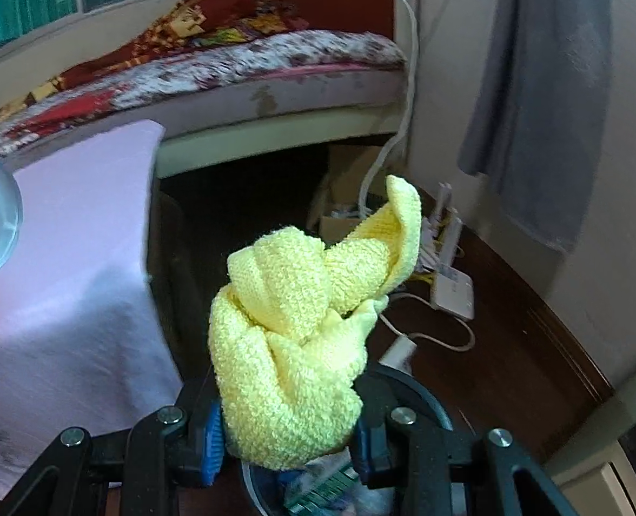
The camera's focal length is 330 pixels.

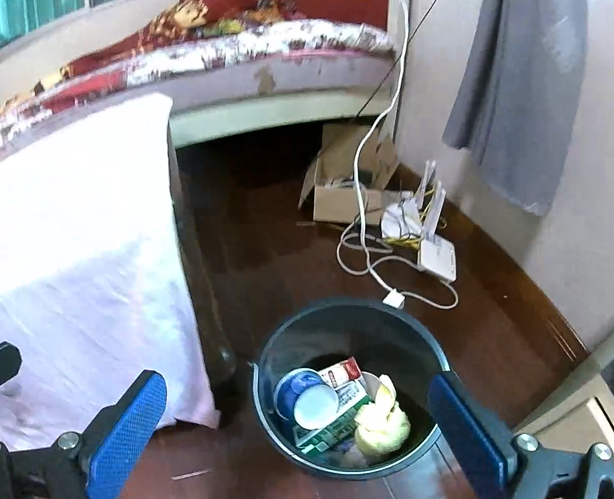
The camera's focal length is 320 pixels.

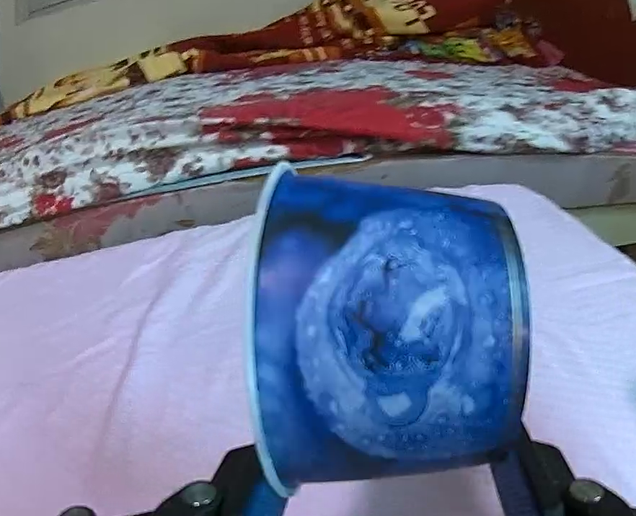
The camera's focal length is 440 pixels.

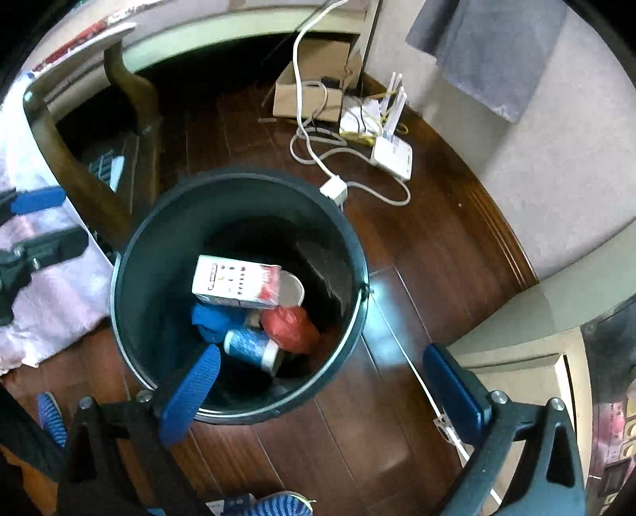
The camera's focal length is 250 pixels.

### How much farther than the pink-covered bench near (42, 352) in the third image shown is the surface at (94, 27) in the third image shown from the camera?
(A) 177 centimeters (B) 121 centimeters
(B) 121 centimeters

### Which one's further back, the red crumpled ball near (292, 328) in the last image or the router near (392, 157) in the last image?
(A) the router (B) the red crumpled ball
(A) the router

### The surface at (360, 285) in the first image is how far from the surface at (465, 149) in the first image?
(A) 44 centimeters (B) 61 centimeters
(B) 61 centimeters

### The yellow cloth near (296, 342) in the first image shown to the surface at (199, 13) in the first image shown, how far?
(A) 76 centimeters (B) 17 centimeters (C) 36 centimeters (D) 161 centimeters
(D) 161 centimeters

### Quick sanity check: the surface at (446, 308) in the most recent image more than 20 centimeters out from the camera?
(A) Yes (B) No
(A) Yes

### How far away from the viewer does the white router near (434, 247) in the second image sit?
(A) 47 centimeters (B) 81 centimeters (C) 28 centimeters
(B) 81 centimeters

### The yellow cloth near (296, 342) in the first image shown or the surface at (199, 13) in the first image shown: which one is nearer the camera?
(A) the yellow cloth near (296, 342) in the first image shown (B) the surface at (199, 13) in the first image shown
(A) the yellow cloth near (296, 342) in the first image shown

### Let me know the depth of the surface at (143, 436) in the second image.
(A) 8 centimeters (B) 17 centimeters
(A) 8 centimeters

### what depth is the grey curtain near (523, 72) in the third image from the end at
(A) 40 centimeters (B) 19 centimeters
(A) 40 centimeters

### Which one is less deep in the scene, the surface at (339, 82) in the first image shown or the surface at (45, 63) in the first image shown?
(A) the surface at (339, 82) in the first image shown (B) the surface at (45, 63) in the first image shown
(A) the surface at (339, 82) in the first image shown

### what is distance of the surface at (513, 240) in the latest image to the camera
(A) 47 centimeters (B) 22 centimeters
(A) 47 centimeters

